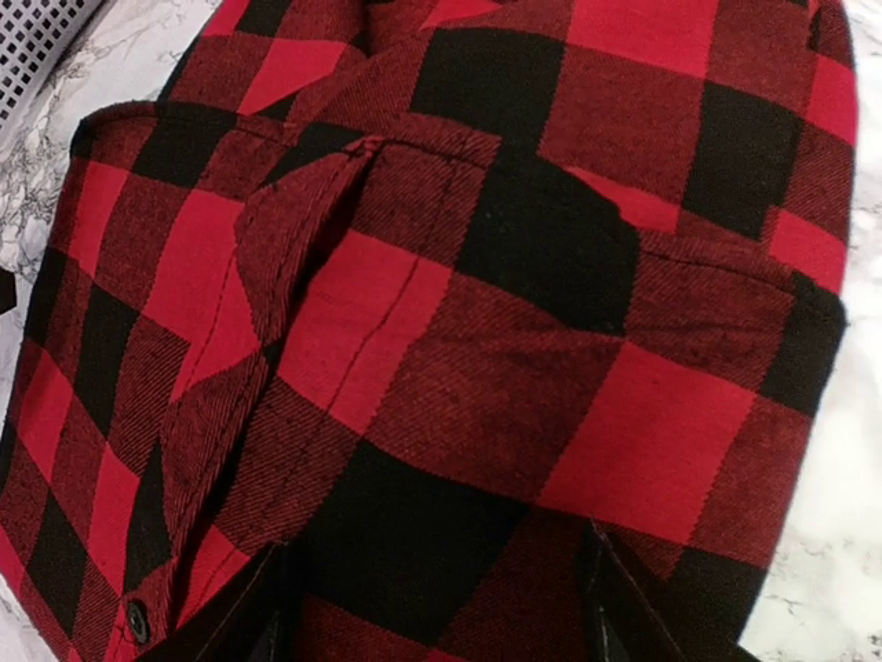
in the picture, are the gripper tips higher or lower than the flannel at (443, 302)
lower
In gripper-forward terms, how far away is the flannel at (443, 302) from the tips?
approximately 1.0 inches
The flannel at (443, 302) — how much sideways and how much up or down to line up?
0.1 inches to the right, then 2.0 inches up
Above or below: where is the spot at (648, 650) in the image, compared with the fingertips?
below
